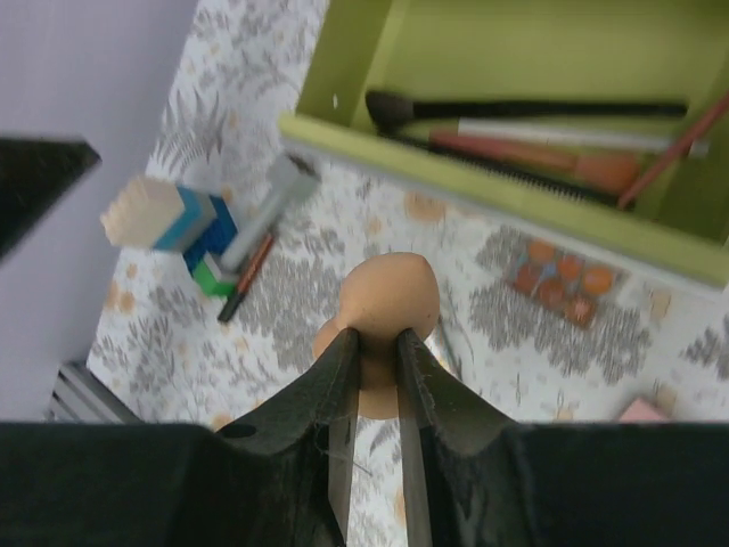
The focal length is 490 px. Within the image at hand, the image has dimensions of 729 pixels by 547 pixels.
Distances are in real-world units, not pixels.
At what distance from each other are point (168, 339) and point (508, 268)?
15.11 inches

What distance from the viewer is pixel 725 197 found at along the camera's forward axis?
21.9 centimetres

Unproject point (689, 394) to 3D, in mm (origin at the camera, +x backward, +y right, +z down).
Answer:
(-282, 193, 72)

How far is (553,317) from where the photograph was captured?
1.081 ft

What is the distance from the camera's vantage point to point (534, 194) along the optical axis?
0.693 feet

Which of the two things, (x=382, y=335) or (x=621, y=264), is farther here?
(x=621, y=264)

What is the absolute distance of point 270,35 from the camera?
506mm

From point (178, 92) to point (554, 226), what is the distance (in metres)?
0.51

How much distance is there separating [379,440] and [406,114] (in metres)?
0.25

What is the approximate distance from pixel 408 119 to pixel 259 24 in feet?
0.99

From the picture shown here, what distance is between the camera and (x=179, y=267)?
0.55 metres

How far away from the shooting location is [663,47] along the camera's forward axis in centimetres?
23.4

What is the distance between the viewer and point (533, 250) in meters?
0.34

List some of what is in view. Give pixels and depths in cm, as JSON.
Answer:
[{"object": "peach egg-shaped sponge", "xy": [385, 299], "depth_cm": 14.0}]

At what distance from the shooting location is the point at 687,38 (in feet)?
0.75

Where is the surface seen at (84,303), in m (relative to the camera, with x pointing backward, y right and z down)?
(-0.657, -0.368, 0.040)

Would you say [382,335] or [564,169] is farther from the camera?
[564,169]

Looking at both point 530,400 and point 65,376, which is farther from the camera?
point 65,376
